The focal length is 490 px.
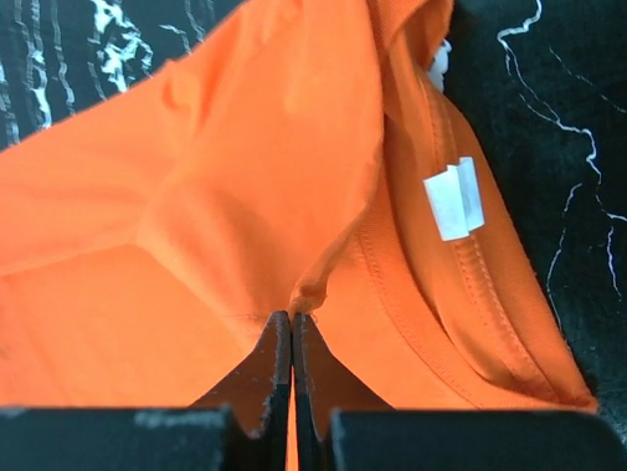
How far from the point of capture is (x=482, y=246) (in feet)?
0.652

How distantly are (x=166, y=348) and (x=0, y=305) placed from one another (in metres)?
0.238

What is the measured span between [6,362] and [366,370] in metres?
0.411

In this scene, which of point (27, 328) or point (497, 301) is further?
point (27, 328)

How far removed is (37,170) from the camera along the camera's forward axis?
38.9 centimetres

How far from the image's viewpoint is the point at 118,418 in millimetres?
33

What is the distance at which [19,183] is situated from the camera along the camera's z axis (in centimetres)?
40.5

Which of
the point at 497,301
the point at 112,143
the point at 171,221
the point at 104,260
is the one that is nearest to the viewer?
the point at 497,301

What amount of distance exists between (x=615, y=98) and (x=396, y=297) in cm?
11.8

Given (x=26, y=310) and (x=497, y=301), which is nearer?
(x=497, y=301)

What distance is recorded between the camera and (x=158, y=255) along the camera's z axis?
274 millimetres

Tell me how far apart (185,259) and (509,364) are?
0.165 meters

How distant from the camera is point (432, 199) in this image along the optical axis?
0.192 metres

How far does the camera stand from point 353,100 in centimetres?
21.4

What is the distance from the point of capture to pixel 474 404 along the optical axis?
21.0cm

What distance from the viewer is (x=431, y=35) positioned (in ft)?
0.701

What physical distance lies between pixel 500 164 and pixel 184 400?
25.3cm

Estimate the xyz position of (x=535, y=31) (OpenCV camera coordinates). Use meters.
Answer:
(0.089, -0.081, 0.200)

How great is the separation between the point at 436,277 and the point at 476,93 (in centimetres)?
8.1

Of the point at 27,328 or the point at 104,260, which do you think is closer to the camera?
the point at 104,260

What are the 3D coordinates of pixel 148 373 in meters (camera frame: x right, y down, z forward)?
(-0.120, 0.100, 0.344)

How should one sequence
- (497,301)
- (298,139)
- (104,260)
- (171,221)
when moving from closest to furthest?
1. (497,301)
2. (298,139)
3. (171,221)
4. (104,260)

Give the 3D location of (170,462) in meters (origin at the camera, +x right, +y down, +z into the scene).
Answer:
(-0.009, 0.015, 0.031)
